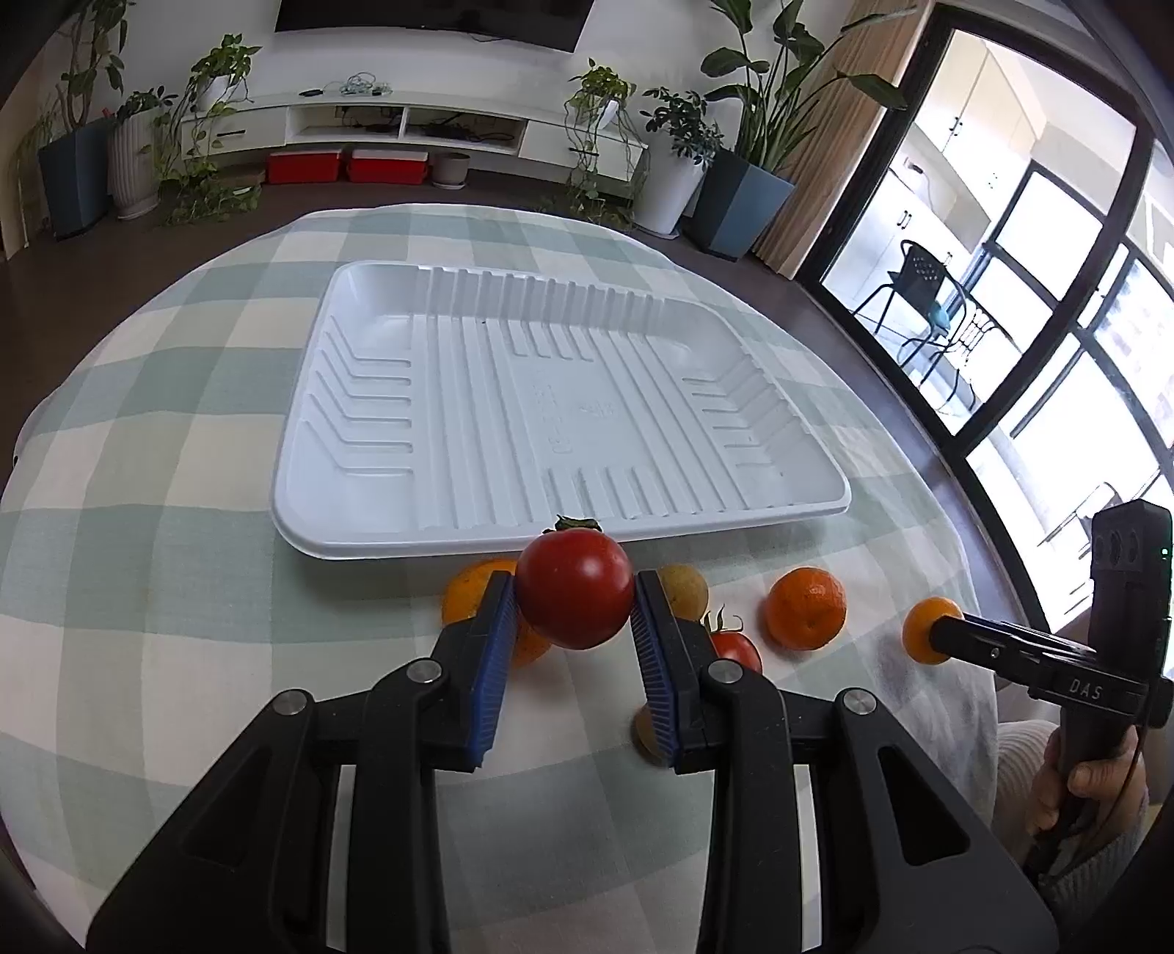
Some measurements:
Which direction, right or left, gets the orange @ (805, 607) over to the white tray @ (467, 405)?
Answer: left
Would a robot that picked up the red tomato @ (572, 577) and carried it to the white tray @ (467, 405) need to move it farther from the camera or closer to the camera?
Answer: farther
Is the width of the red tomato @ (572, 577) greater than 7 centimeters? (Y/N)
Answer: N
